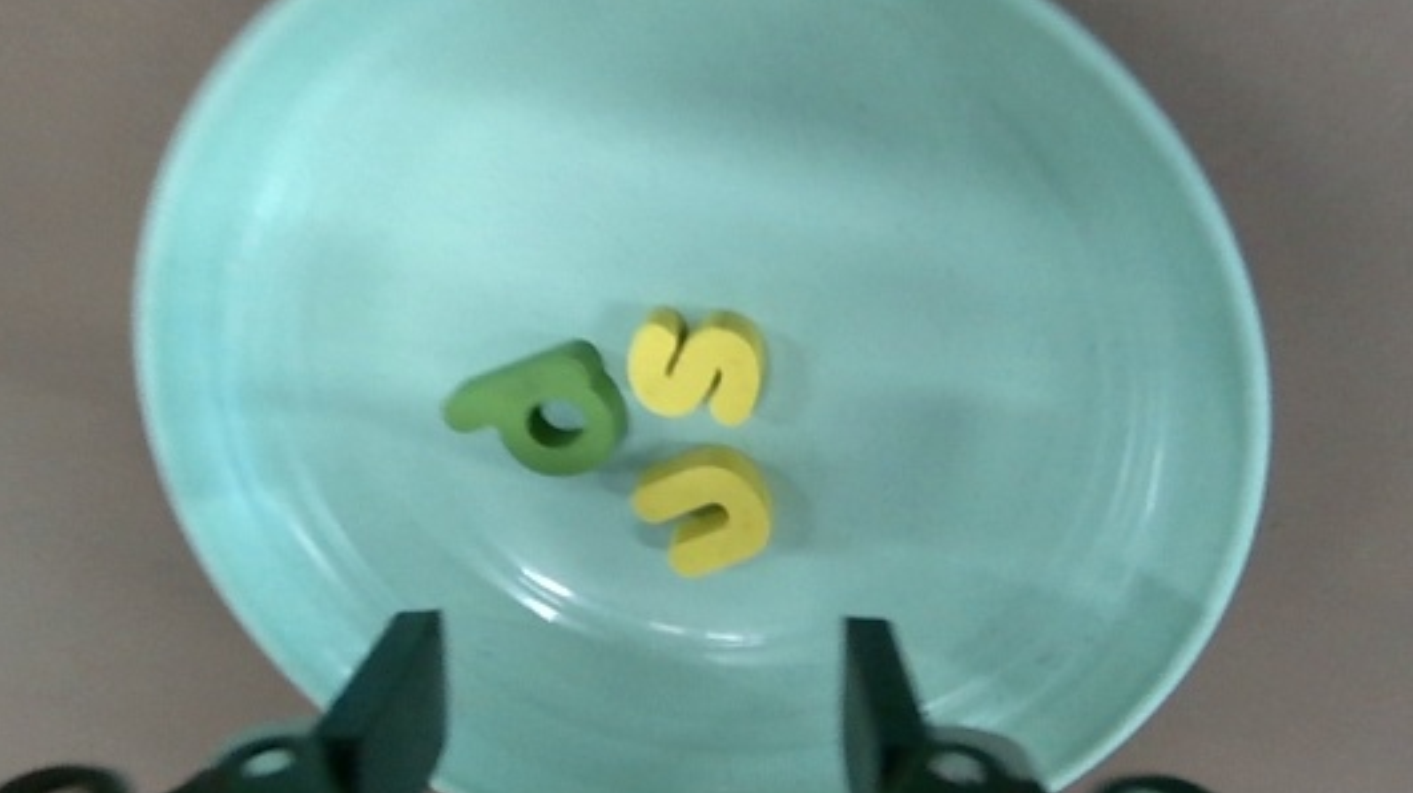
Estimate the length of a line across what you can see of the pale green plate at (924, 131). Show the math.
Real size: about 19.6 cm
Edges: (191, 539), (1207, 188)
Apparent size = sqrt((1207 - 191)^2 + (539 - 188)^2) = 1075 px
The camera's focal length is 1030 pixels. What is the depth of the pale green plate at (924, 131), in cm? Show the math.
Depth = focal length * real size / apparent size = 1030 * 19.6 / 1075 = 18.8 cm
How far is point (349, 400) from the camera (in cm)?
20.8
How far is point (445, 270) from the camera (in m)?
0.196
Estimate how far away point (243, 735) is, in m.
0.261
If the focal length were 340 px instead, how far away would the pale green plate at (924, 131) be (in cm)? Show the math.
Depth = focal length * real size / apparent size = 340 * 19.6 / 1075 = 6.2 cm
